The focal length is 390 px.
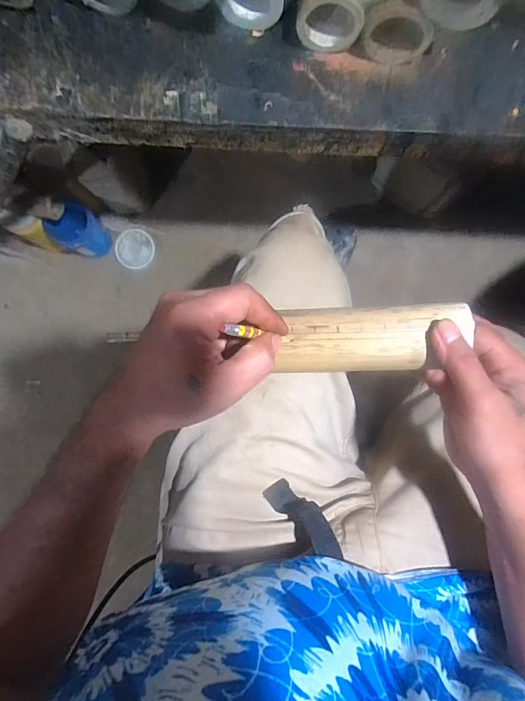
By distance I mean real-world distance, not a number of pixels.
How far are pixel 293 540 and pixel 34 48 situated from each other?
0.494 m

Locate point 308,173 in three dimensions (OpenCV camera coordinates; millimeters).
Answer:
(103, -381, 863)

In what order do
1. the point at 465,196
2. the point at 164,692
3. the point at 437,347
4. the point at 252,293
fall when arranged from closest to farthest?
the point at 164,692
the point at 252,293
the point at 437,347
the point at 465,196

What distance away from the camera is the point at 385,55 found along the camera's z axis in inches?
13.91

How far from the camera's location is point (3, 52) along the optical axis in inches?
14.53

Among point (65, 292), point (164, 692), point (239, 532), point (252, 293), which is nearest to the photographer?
point (164, 692)

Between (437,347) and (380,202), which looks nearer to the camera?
(437,347)

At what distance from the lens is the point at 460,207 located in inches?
32.57

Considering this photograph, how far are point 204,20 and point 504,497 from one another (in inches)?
18.11

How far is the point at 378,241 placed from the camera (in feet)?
2.801

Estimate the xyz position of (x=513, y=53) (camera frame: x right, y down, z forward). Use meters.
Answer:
(0.224, -0.262, 0.353)

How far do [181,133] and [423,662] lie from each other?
46.5 cm

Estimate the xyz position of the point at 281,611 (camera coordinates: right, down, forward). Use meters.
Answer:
(0.011, 0.158, 0.222)

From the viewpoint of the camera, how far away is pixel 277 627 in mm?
209

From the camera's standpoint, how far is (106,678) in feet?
0.593

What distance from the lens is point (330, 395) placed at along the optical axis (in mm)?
387

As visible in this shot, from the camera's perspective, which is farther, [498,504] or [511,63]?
[511,63]

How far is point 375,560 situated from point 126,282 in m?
0.785

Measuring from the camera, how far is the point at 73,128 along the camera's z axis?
0.382 meters

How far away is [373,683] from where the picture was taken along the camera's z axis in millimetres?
206

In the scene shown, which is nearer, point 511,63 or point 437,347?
point 437,347

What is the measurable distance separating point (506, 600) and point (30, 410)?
0.989 metres

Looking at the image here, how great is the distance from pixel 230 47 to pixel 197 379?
1.031ft
